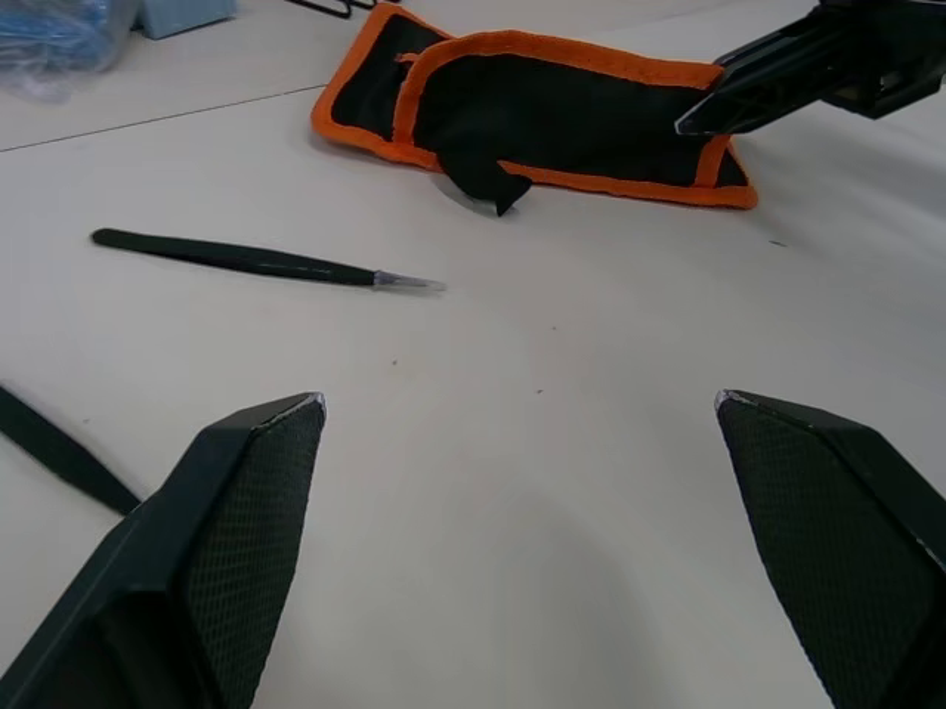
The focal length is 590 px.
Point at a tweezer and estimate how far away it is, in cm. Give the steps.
Position in the image: (247, 259)
Edge pixels: (92, 233), (436, 290)
Apparent size = √((436 - 92)² + (290 - 233)²) = 349 px
Physical size ≈ 12.6 cm
Depth = focal length × physical size / apparent size = 590 × 12.6 / 349 = 21.3 cm
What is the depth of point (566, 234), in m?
0.24
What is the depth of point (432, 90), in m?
0.26
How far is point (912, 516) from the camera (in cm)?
6.1
